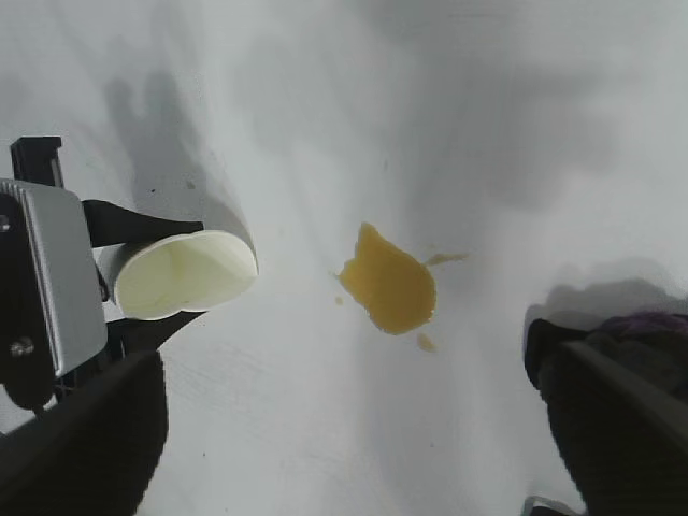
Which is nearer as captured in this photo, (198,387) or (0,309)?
(0,309)

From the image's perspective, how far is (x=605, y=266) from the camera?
23.1 centimetres

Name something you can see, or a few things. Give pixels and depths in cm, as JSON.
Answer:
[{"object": "cup", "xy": [184, 274], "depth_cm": 28.9}, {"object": "stain", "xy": [389, 286], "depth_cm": 29.0}, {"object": "rag", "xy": [651, 321], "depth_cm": 21.0}]

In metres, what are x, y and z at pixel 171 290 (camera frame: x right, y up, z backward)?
(-0.089, -0.023, -0.281)

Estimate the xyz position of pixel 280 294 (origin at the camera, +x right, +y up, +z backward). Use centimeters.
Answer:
(-4.0, -2.9, -33.1)

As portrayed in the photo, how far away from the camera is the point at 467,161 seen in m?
0.26

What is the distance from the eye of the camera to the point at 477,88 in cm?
24.7

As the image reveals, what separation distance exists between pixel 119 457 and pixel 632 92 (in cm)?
21.5

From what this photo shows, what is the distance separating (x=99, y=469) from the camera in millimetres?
94

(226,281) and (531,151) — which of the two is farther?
(226,281)

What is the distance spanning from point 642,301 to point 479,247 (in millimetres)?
70

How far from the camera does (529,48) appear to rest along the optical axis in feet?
0.77

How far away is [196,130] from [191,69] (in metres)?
0.04

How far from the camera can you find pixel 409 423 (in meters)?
0.30

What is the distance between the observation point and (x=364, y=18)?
270 mm

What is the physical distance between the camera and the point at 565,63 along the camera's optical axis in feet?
0.74

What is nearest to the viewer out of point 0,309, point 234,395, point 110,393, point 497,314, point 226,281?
point 110,393

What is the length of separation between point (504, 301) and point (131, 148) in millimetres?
265
